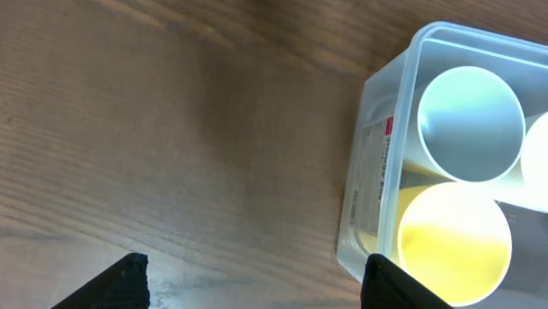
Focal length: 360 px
The range from the camera to the surface at (x=258, y=251) is 0.298 m.
Out of the surface at (x=131, y=96) and the surface at (x=509, y=246), the one further from the camera is the surface at (x=131, y=96).
The surface at (x=177, y=183) is at a depth of 0.287 m.
Taking depth into account, the surface at (x=509, y=246) and the surface at (x=177, y=183) are 0.230 m apart.
From the viewpoint of this photo, the surface at (x=544, y=124) is 0.246 m away.
Seen from the camera, the surface at (x=471, y=172) lies at a depth of 0.238 m.
Straight-line distance, the surface at (x=471, y=172) to the surface at (x=131, y=96): 0.250 m.
